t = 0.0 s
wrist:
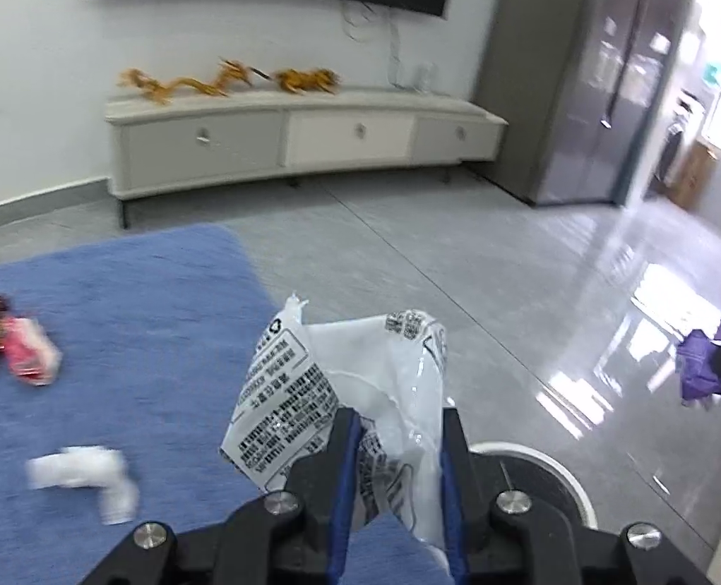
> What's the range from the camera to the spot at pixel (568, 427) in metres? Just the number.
0.95
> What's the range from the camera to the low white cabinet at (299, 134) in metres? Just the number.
1.56
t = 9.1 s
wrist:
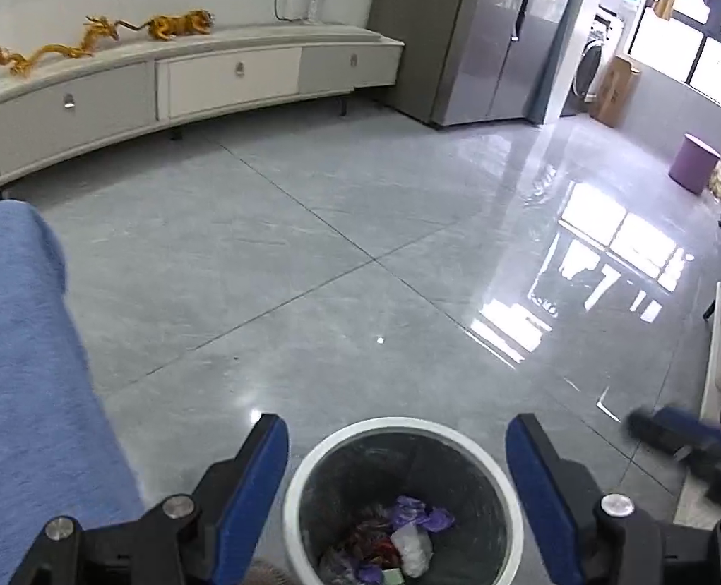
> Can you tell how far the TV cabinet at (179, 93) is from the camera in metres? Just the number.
1.31
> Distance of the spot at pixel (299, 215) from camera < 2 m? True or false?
true
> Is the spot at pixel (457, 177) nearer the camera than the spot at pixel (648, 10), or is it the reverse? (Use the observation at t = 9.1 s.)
spot at pixel (457, 177)
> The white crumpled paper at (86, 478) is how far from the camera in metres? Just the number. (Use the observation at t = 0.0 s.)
0.23
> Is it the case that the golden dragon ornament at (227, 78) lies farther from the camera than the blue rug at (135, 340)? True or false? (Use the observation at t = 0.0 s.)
true
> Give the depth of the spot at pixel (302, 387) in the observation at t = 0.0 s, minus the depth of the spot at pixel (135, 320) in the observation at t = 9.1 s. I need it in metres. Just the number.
-0.74
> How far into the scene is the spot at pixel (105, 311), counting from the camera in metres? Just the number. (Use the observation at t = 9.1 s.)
0.87
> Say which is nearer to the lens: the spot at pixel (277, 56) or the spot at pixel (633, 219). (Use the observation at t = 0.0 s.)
spot at pixel (277, 56)
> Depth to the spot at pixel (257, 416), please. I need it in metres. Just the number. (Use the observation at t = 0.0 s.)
0.13
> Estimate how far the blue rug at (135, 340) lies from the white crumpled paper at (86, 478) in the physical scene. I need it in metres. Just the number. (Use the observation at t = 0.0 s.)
0.16
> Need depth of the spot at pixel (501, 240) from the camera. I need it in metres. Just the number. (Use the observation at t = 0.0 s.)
1.72
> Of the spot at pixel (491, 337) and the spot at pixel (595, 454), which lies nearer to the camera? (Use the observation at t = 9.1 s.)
spot at pixel (595, 454)
